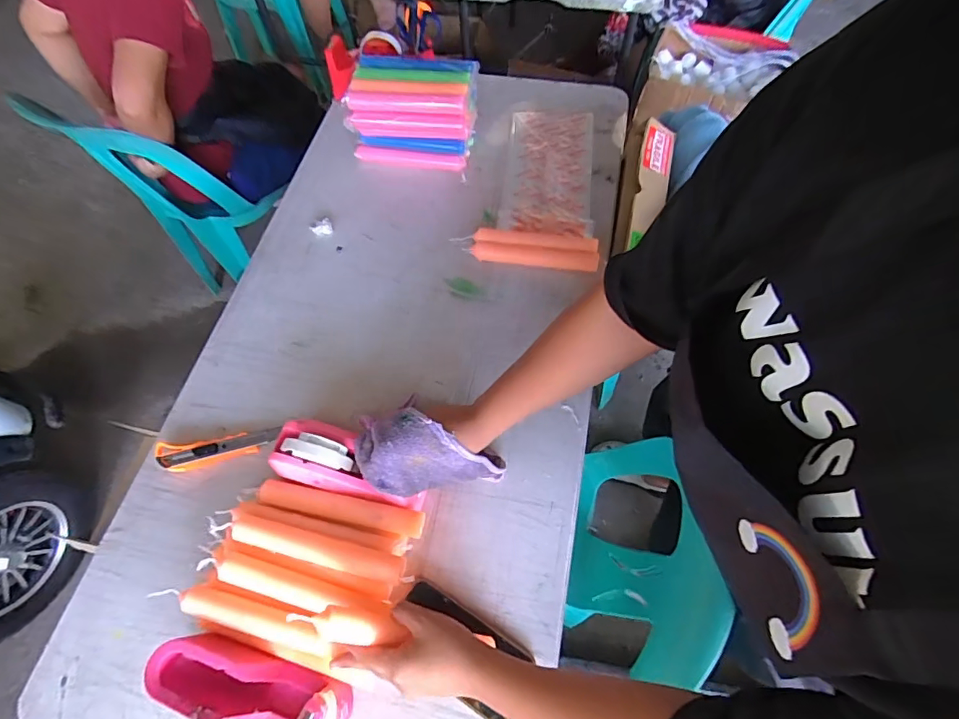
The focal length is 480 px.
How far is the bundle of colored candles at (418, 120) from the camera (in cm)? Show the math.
Opposite edges: (342, 102), (475, 102)
True size parallel to the image plane ≈ 23.2 cm
Size in the image = 475 - 342 = 133 px
Distance = focal length * true size / size in the image = 480 * 23.2 / 133 = 83.7 cm
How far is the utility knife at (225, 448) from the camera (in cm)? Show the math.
Opposite edges: (154, 455), (274, 441)
True size parallel to the image plane ≈ 16.4 cm
Size in the image = sqrt((274 - 154)^2 + (455 - 441)^2) = 121 px
Distance = focal length * true size / size in the image = 480 * 16.4 / 121 = 65.1 cm
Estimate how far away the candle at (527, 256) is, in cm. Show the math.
Opposite edges: (470, 250), (599, 263)
True size parallel to the image plane ≈ 20.8 cm
Size in the image = sqrt((599 - 470)^2 + (263 - 250)^2) = 130 px
Distance = focal length * true size / size in the image = 480 * 20.8 / 130 = 76.8 cm
